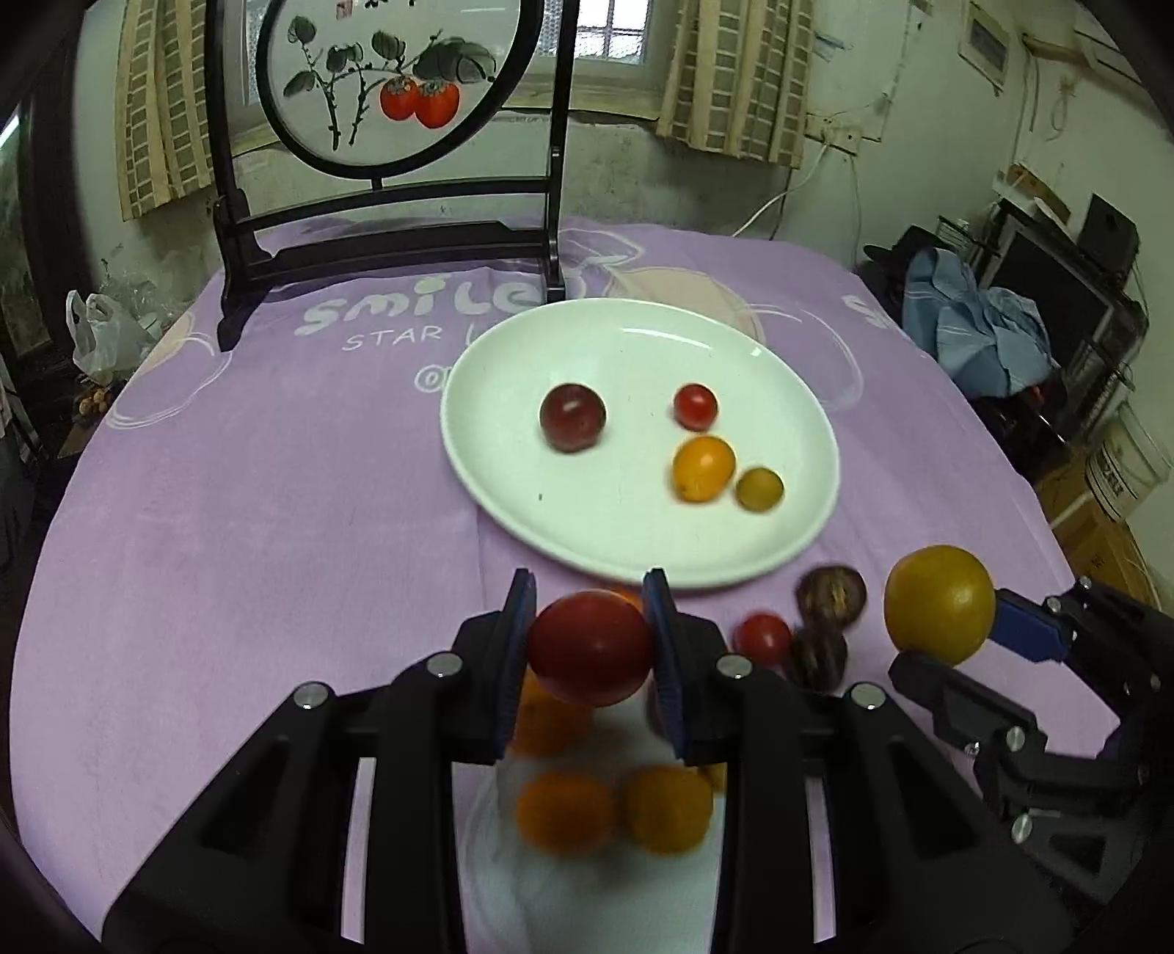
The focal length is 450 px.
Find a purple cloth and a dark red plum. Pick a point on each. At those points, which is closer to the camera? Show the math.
Purple cloth: at (257, 551), depth ≈ 20.7 cm
Dark red plum: at (571, 417), depth ≈ 25.6 cm
Compare the depths: 20.7 < 25.6
Answer: purple cloth
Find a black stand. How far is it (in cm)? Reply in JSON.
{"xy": [389, 242], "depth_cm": 37.8}
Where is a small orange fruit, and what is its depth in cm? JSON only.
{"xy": [702, 467], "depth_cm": 24.2}
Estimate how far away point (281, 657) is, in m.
0.172
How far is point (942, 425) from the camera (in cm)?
34.0
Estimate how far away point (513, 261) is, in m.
0.444
